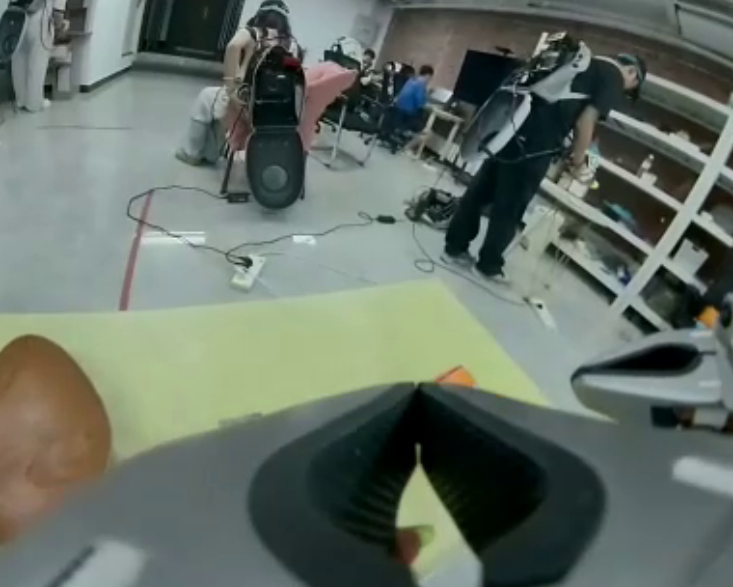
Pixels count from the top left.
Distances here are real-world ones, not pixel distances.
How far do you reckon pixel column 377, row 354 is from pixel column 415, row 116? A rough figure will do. about 3666 mm
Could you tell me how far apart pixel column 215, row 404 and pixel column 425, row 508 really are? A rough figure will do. about 315 mm
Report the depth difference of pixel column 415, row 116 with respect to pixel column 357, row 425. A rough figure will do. about 3203 mm
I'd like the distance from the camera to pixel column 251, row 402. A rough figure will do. about 414 mm
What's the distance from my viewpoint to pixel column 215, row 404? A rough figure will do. about 394 mm
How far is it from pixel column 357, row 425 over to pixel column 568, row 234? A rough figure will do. about 3012 mm
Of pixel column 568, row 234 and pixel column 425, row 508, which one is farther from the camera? pixel column 568, row 234
